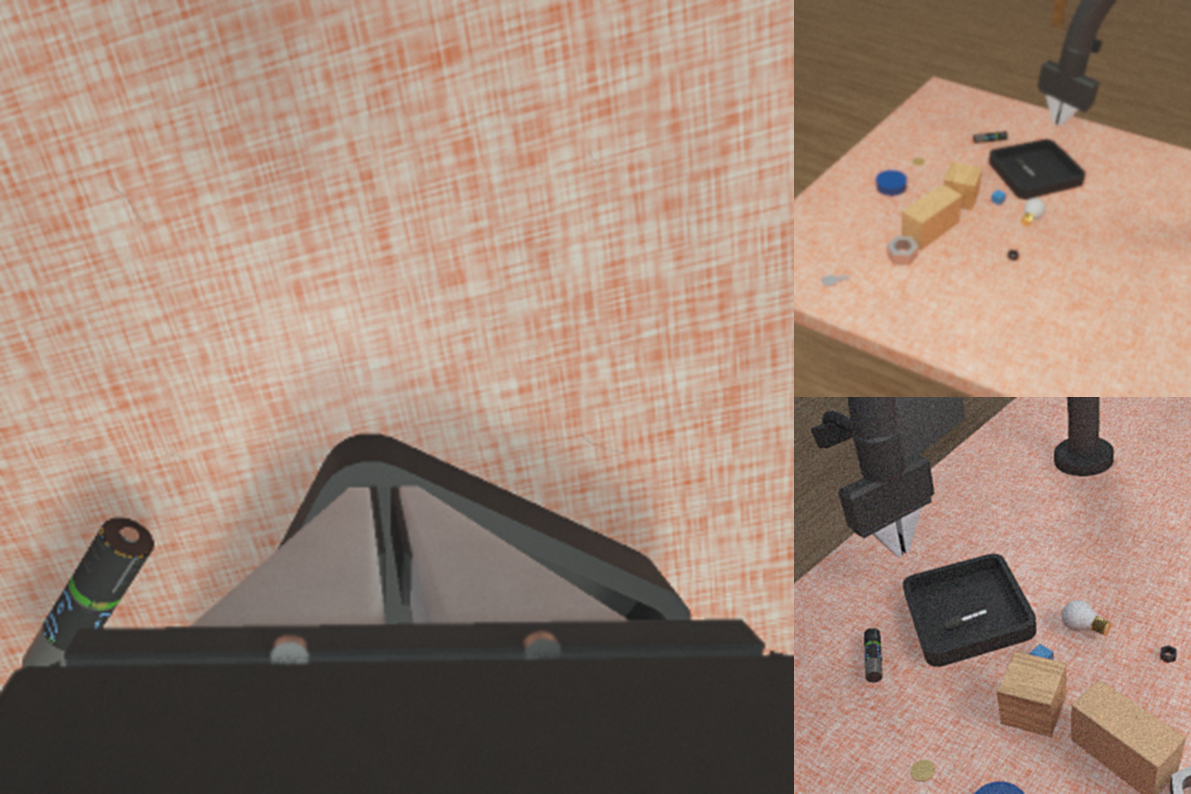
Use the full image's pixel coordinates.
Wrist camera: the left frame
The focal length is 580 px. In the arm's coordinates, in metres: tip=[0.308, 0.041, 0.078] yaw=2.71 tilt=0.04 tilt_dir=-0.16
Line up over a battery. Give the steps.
Battery: at (93, 590)
Where the gripper would land: (377, 420)
Offset right in the image ≈ -0.092 m
Offset up in the image ≈ -0.051 m
Image right, in the arm's axes = (cos(yaw), sin(yaw)) = (cos(2.71), sin(2.71)) = (-0.908, 0.418)
Image up, in the arm's axes = (-sin(yaw), cos(yaw)) = (-0.418, -0.908)
Move = offset right × image right + offset up × image up = -0.092 × (-0.908, 0.418) + (-0.051) × (-0.418, -0.908) = (0.105, 0.008) m
Goal = tip + move = (0.308, 0.041) + (0.105, 0.008) = (0.413, 0.049) m
Length of the move = √(0.105² + 0.008²) = 0.105 m
Lined up already (within 0.02 m)? 0.105 ≥ 0.02, so no
